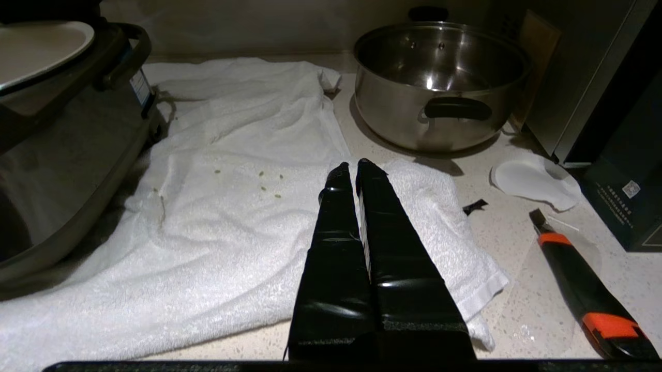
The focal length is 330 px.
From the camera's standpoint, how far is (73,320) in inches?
12.37

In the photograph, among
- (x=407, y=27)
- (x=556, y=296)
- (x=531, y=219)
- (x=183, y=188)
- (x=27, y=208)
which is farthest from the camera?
(x=407, y=27)

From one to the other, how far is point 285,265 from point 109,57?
0.315 metres

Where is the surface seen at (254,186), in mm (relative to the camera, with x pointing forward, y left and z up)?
(437, 101, 0)

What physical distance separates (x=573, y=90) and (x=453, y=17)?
326mm

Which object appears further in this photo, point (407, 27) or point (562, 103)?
point (407, 27)

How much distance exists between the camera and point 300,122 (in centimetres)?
54.7

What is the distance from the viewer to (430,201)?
352 millimetres

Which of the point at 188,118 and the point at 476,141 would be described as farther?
the point at 188,118

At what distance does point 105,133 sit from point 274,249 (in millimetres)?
237

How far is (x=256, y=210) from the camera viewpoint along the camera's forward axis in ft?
1.335

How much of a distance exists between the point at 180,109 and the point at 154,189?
7.47 inches

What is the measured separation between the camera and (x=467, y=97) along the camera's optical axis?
0.396 meters

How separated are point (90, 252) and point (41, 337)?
9.1 cm

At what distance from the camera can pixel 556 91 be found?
1.482ft

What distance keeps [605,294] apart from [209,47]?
0.810 metres

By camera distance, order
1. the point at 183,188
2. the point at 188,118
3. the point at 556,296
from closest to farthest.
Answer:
the point at 556,296 → the point at 183,188 → the point at 188,118

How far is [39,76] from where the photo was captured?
312mm

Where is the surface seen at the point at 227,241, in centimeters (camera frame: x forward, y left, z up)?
(37.1, 11.6, -6.1)

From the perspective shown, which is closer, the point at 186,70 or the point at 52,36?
the point at 52,36

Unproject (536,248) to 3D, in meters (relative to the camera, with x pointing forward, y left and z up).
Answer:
(0.371, -0.229, -0.070)

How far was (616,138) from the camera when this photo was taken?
0.394 m

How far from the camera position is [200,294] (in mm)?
324
